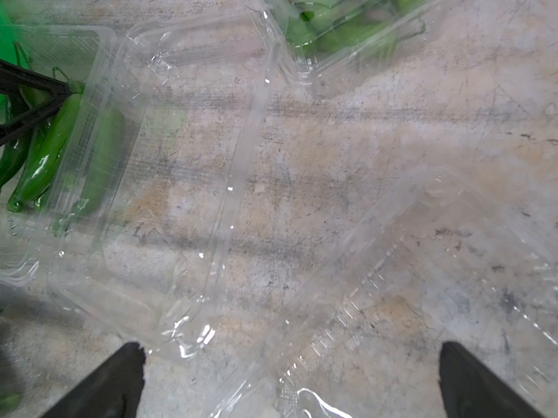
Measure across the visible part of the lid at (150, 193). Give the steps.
True size: about 25.3 cm
Opposite edges: (117, 329), (195, 17)
Size in pixels = sqrt((195 - 117)^2 + (329 - 17)^2) = 322 px
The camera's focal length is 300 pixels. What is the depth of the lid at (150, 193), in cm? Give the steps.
Depth = focal length * true size / size in pixels = 300 * 25.3 / 322 = 23.6 cm
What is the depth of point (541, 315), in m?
0.168
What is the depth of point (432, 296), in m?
0.182
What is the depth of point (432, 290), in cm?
18.3
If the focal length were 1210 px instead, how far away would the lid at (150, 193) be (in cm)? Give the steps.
Depth = focal length * true size / size in pixels = 1210 * 25.3 / 322 = 95.1 cm
